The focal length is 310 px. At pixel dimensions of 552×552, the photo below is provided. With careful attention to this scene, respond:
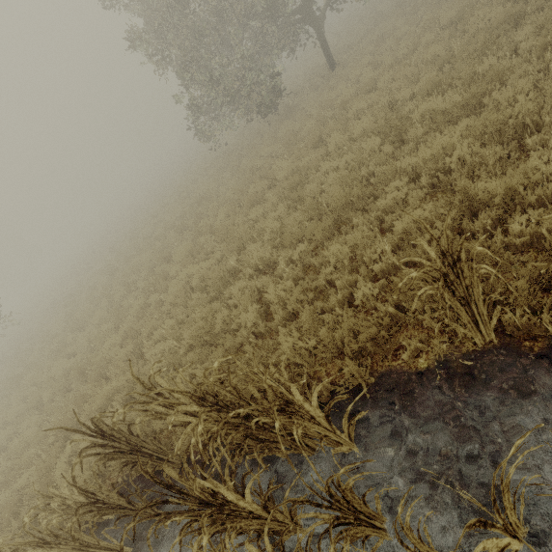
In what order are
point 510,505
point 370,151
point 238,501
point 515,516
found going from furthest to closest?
1. point 370,151
2. point 238,501
3. point 515,516
4. point 510,505

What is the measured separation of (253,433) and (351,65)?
56.5ft

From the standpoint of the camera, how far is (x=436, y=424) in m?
3.19

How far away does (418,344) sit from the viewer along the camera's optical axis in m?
3.61

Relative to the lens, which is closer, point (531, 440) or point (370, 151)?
point (531, 440)

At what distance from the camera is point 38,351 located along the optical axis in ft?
50.8

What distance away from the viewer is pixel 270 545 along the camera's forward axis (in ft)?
8.13

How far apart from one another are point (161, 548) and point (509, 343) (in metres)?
5.25

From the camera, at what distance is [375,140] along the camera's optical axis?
24.6ft

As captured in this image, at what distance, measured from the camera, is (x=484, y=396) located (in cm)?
310

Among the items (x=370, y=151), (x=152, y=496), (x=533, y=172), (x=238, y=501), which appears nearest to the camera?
(x=238, y=501)

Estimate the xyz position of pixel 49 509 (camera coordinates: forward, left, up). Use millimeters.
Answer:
(4694, 3512, -3627)

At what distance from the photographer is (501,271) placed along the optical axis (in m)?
3.86

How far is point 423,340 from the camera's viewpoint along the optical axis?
3777 mm

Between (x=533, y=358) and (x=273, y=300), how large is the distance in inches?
144

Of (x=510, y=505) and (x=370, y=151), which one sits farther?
(x=370, y=151)

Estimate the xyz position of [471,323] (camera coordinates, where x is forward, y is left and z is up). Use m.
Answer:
(3.18, -2.04, -0.50)

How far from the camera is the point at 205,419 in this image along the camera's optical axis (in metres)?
3.20

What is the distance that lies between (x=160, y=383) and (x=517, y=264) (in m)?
4.69

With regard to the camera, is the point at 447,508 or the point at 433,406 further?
the point at 433,406

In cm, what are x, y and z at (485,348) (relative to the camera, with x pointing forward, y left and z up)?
(336, -233, -81)

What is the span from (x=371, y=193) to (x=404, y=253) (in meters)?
2.42
